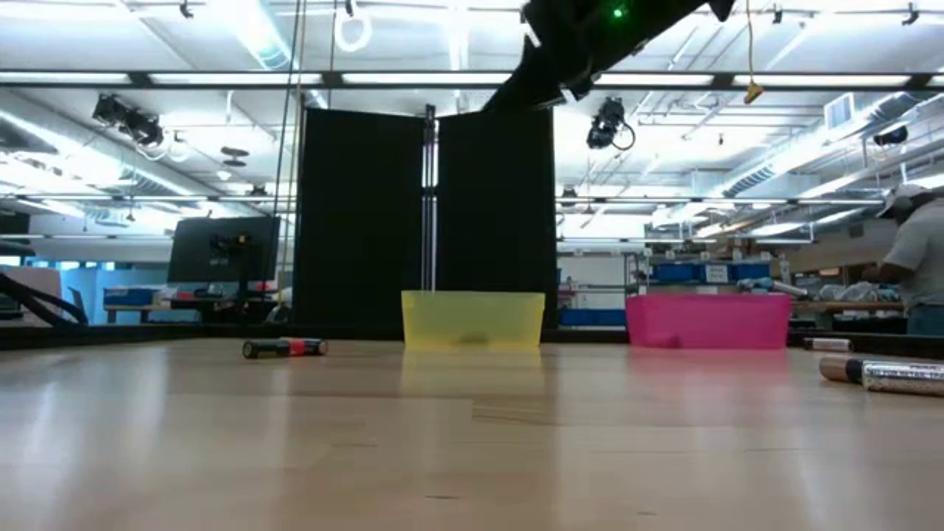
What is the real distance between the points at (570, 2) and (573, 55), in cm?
8.2
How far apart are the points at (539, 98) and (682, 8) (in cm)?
12.7
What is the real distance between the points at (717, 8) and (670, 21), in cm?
3.8
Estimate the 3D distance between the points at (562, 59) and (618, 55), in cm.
9.2
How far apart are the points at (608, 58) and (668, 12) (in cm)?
5.4
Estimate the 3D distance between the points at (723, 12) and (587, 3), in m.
0.105
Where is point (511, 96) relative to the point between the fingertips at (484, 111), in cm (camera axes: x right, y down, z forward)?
2.3, -0.6, -2.2
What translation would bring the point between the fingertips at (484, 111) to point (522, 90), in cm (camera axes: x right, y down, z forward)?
3.3, -0.9, -2.7
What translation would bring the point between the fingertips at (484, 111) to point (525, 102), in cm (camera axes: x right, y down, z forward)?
3.5, 0.1, -2.7
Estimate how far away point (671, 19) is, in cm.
38.4
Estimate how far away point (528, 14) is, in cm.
33.3
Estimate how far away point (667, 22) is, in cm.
38.5
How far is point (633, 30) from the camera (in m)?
0.381
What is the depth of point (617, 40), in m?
0.386
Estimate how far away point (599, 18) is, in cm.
38.1
